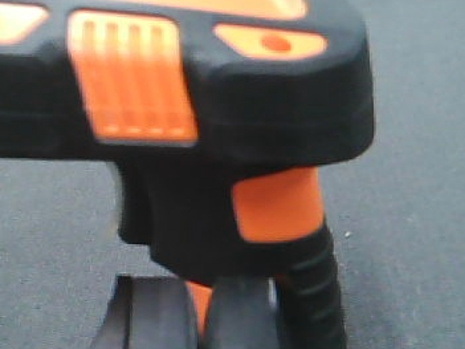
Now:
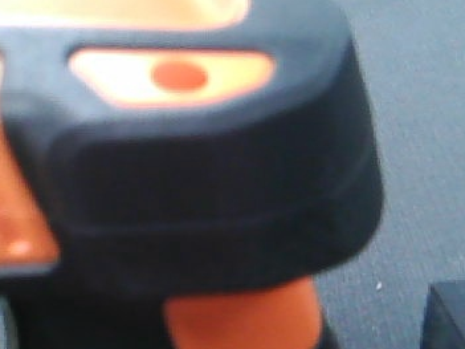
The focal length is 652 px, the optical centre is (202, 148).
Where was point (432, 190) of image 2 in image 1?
[396, 164]
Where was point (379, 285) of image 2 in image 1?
[347, 234]
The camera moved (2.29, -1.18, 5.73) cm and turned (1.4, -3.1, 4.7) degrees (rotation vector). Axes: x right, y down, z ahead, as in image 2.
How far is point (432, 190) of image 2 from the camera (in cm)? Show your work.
Match in image 1: (396, 164)
Lens distortion: small
Without the rotation = (396, 164) rotated by (-1.4, 3.1, -4.7) degrees = (436, 163)
Shift in y = 163 - 190 = -27 px
Pixels from centre = 163 - 148 = 15 px
Depth = (focal length * move down - pixels from centre * move ahead) / shift = (652 * (-1.18) - 15 * 5.73) / (-27) = (-769.36 - 85.95) / (-27) = -855.31 / (-27) = 31.7 cm
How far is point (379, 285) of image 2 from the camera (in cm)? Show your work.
Match in image 1: (347, 234)
Lens distortion: small
Without the rotation = (347, 234) rotated by (-1.4, 3.1, -4.7) degrees = (392, 238)
Shift in y = 238 - 285 = -47 px
Pixels from centre = 238 - 148 = 90 px
Depth = (focal length * move down - pixels from centre * move ahead) / shift = (652 * (-1.18) - 90 * 5.73) / (-47) = (-769.36 - 515.7) / (-47) = -1285.06 / (-47) = 27.3 cm
